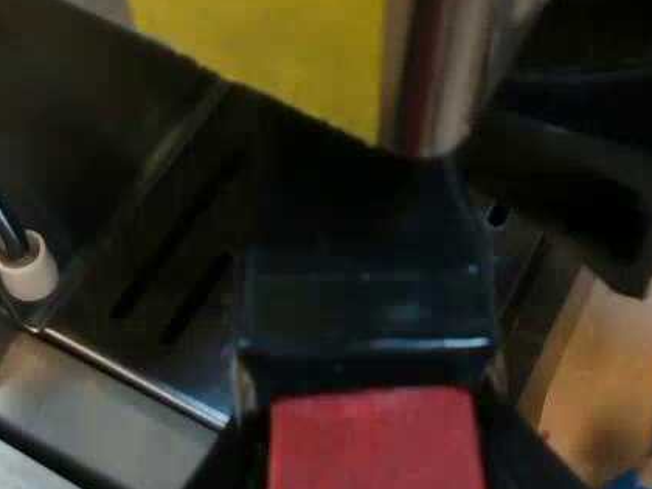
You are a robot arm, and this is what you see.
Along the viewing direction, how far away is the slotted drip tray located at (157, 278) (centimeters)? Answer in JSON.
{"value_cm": 26.3}
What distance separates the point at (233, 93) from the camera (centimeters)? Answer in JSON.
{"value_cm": 29.9}
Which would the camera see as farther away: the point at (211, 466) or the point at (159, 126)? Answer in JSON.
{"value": "point at (159, 126)"}
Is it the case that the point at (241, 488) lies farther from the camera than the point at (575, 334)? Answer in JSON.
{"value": false}
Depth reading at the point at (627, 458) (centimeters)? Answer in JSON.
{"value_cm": 29.9}
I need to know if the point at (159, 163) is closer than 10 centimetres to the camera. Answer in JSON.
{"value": false}
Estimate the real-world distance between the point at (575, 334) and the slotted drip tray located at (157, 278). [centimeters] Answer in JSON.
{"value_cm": 14.6}
